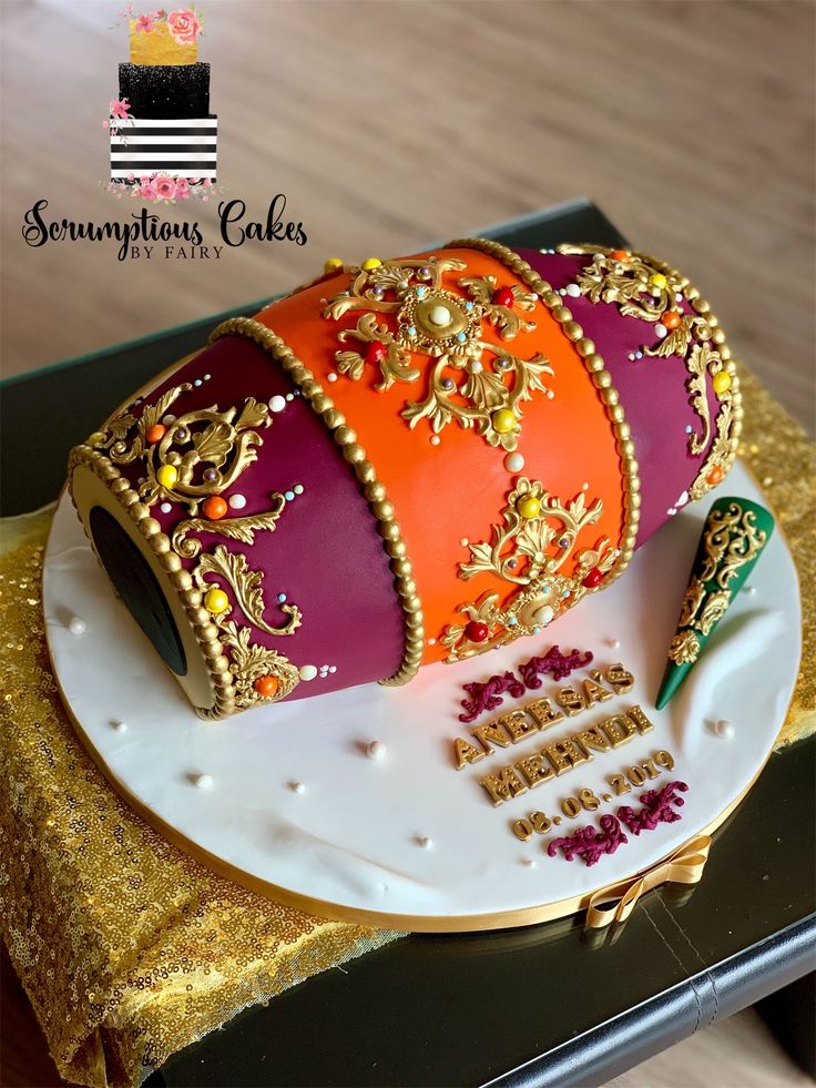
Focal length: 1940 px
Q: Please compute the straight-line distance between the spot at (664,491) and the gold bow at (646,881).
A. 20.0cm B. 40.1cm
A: A.
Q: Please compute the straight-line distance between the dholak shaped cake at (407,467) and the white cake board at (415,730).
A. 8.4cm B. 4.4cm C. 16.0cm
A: C.
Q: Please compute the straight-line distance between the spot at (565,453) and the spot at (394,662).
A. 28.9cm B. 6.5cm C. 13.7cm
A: C.
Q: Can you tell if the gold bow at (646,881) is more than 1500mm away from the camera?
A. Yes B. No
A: B.
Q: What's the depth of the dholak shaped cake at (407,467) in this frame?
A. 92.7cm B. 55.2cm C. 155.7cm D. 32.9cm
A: A.
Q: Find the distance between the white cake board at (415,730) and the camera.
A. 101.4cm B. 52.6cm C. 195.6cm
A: A.
